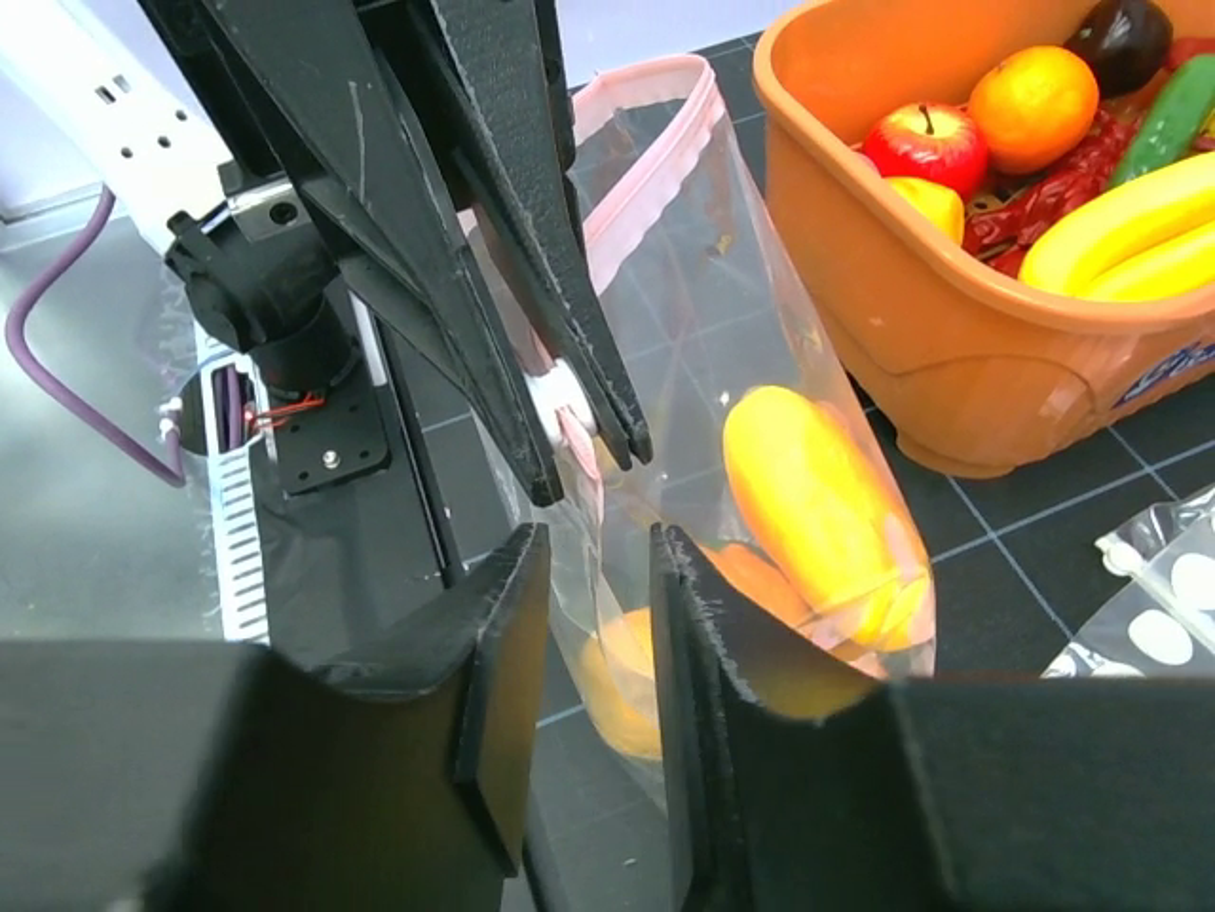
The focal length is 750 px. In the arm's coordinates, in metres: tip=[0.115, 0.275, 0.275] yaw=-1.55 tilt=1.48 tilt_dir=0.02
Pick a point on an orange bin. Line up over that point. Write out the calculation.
Orange bin: pixel (993, 371)
Where the gripper would land: (596, 544)
Error right in the image ≈ 0.169 m
Error up in the image ≈ 0.157 m
Image right, in the arm's axes = (cos(yaw), sin(yaw)) = (cos(-1.55), sin(-1.55)) = (0.021, -1.000)
Image up, in the arm's axes = (-sin(yaw), cos(yaw)) = (1.000, 0.021)
Move = error right × image right + error up × image up = 0.169 × (0.021, -1.000) + 0.157 × (1.000, 0.021) = (0.161, -0.166) m
New position = tip + move = (0.115, 0.275) + (0.161, -0.166) = (0.276, 0.109) m
Length of the move = √(0.161² + (-0.166)²) = 0.231 m
Already lined up (within 0.02 m)? 0.231 ≥ 0.02, so no
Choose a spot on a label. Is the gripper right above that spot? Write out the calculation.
Label: pixel (1149, 379)
Where the gripper would land: (596, 544)
Error right in the image ≈ 0.259 m
Error up in the image ≈ 0.171 m
Image right, in the arm's axes = (cos(yaw), sin(yaw)) = (cos(-1.55), sin(-1.55)) = (0.021, -1.000)
Image up, in the arm's axes = (-sin(yaw), cos(yaw)) = (1.000, 0.021)
Move = error right × image right + error up × image up = 0.259 × (0.021, -1.000) + 0.171 × (1.000, 0.021) = (0.176, -0.255) m
New position = tip + move = (0.115, 0.275) + (0.176, -0.255) = (0.291, 0.020) m
Length of the move = √(0.176² + (-0.255)²) = 0.310 m
Lined up (within 0.02 m)? 0.310 ≥ 0.02, so no
